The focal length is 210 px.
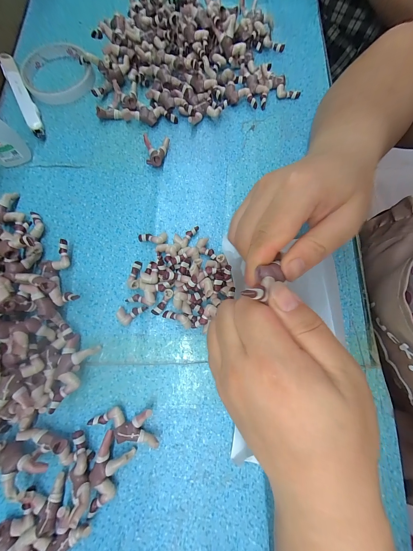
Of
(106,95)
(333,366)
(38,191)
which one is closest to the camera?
(333,366)

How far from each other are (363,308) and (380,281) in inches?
1.28

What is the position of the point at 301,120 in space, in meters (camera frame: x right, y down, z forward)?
(0.116, -0.190, 0.262)

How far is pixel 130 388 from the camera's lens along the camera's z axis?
0.19 m

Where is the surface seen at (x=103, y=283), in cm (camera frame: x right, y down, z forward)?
(-10.3, 0.8, 21.3)

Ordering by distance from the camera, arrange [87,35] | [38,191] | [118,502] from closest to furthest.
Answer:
[118,502] < [38,191] < [87,35]

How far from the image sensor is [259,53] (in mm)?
287

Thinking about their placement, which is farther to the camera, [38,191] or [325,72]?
[325,72]

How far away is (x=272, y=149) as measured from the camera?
0.25 m

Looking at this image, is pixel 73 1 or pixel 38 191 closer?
pixel 38 191

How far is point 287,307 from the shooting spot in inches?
4.49

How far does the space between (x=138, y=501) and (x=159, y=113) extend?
1.241 ft

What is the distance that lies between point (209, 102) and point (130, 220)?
0.565 ft

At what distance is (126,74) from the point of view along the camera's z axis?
265mm

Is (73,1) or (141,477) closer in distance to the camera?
(141,477)

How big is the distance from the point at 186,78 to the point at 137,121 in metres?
0.08

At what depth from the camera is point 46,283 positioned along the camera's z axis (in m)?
0.19

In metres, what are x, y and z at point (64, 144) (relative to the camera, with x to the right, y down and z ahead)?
(-0.166, -0.153, 0.250)

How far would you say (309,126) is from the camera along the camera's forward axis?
0.26 m

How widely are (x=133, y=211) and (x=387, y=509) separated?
34.9 centimetres

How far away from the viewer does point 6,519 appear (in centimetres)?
16.3

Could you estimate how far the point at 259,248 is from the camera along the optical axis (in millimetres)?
133

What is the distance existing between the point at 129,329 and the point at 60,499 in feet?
0.44
